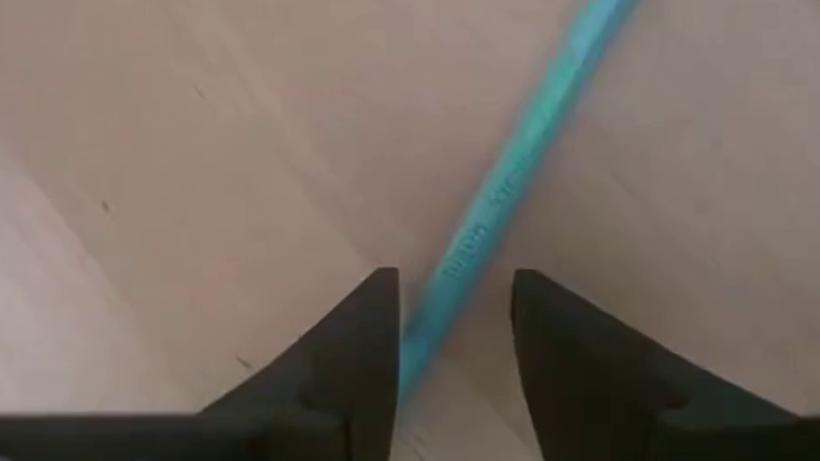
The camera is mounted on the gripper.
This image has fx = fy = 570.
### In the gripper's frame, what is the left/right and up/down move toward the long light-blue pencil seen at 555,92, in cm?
It's 1.6cm to the right and 3.7cm up in the gripper's frame.

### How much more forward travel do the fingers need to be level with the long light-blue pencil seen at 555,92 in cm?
Approximately 1.1cm.

